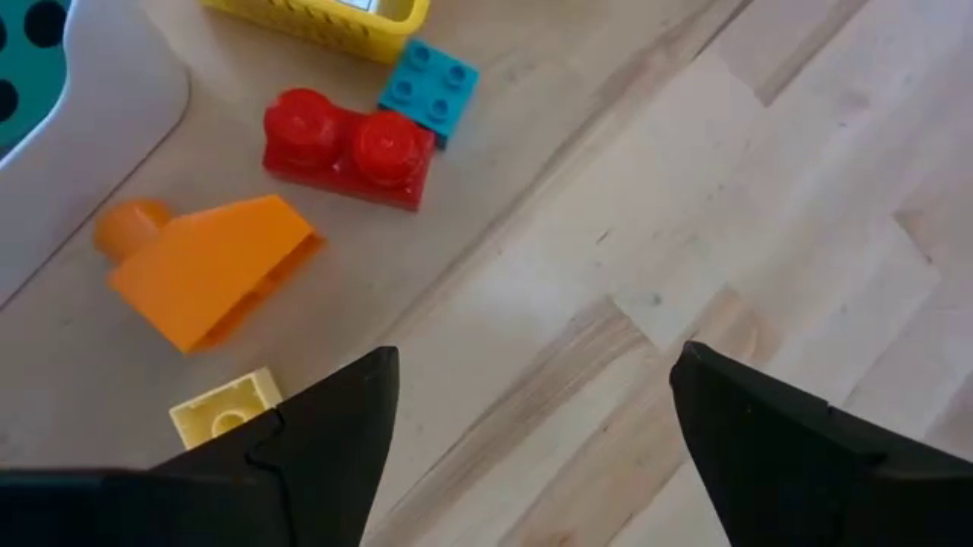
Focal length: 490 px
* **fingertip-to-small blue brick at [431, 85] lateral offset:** 3.5 centimetres to the left
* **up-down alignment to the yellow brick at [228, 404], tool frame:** 5.1 centimetres down
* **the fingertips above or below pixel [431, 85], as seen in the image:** Below
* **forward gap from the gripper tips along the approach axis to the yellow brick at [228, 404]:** 5.7 centimetres
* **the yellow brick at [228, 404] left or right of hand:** Left
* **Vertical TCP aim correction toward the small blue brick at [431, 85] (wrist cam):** Up
